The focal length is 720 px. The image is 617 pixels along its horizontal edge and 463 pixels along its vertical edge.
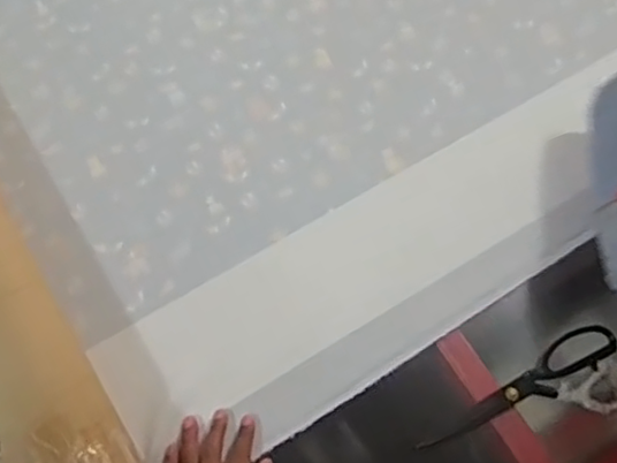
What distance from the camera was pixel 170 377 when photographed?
2.314 ft

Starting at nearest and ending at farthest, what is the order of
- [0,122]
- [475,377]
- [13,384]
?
[13,384] < [475,377] < [0,122]

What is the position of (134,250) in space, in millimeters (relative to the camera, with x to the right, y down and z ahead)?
(-183, 20, 746)

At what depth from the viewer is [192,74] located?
824mm

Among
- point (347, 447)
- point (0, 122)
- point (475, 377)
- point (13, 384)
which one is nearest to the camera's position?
point (13, 384)

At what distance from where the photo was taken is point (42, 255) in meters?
0.73

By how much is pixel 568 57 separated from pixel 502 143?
148 mm

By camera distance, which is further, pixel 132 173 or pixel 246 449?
pixel 132 173

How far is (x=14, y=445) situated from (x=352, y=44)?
0.56m

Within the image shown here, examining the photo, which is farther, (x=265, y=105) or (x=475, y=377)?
(x=265, y=105)

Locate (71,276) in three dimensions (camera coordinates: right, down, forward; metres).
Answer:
(-0.242, 0.047, 0.724)

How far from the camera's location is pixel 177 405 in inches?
27.52

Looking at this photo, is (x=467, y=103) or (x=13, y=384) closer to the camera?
(x=13, y=384)

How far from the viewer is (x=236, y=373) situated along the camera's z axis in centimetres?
72.3

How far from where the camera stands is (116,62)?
826 millimetres

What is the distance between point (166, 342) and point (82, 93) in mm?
306

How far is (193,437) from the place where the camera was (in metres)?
0.67

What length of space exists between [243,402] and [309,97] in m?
0.35

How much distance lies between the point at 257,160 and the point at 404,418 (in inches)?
17.81

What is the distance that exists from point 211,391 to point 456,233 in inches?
12.10

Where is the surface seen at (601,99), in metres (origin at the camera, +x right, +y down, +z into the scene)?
(0.295, -0.133, 0.730)

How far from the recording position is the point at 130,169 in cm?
77.6

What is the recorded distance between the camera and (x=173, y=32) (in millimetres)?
847
